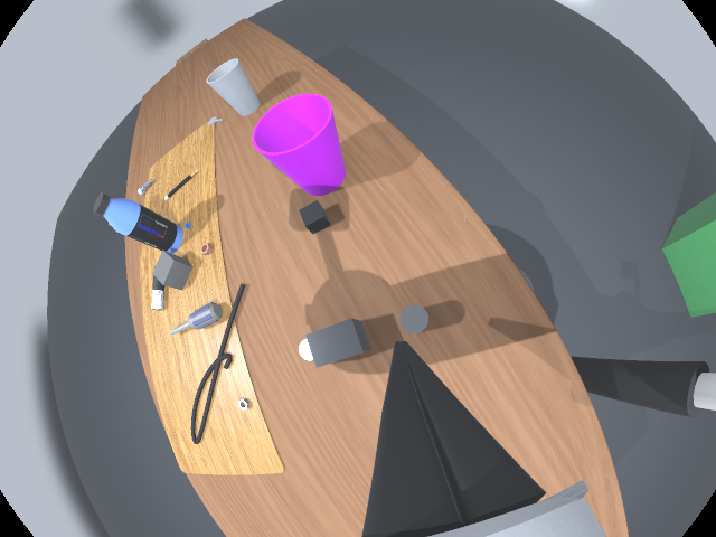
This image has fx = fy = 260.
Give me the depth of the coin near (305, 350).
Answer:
27.8 cm
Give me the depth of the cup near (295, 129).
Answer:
28.4 cm
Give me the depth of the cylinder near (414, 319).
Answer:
21.8 cm
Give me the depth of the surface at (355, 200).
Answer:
31.3 cm
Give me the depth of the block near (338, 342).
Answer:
23.1 cm
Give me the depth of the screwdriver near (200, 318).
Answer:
29.1 cm
